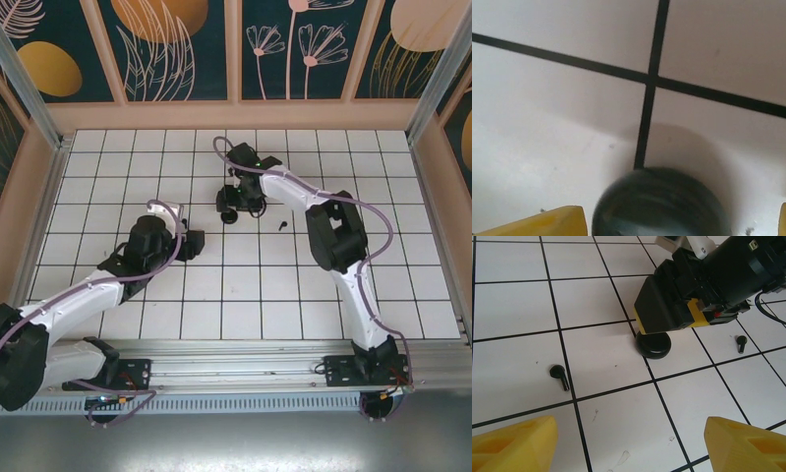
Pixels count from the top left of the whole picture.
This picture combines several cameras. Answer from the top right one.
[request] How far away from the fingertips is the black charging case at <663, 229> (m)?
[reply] 0.008 metres away.
